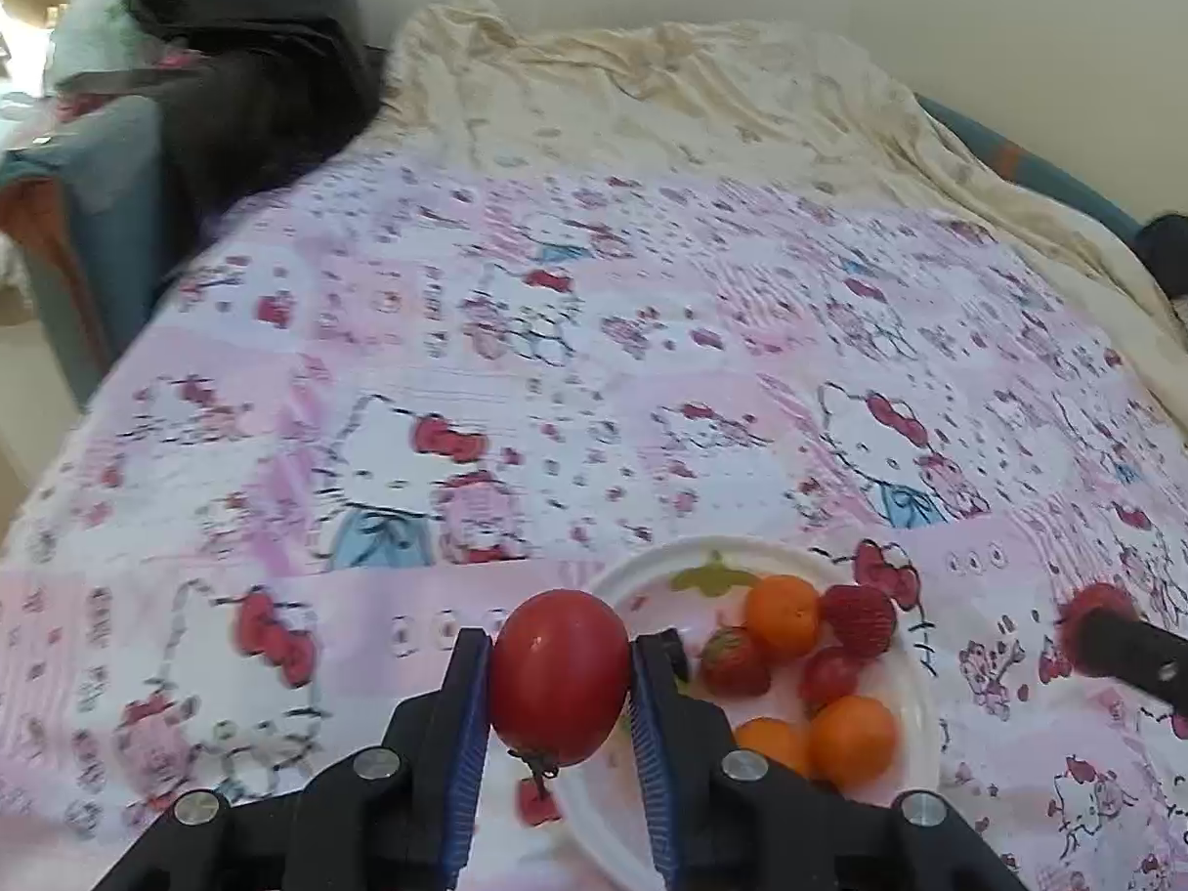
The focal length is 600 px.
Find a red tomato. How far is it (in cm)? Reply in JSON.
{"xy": [559, 690], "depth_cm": 10.8}
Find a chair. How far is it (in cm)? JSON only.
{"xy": [241, 106], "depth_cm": 59.3}
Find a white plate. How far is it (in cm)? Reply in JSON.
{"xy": [925, 722], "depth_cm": 24.3}
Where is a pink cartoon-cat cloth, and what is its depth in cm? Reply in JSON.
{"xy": [652, 380], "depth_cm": 41.2}
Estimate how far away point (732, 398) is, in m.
0.407
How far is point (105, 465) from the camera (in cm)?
26.2
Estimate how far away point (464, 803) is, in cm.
7.6
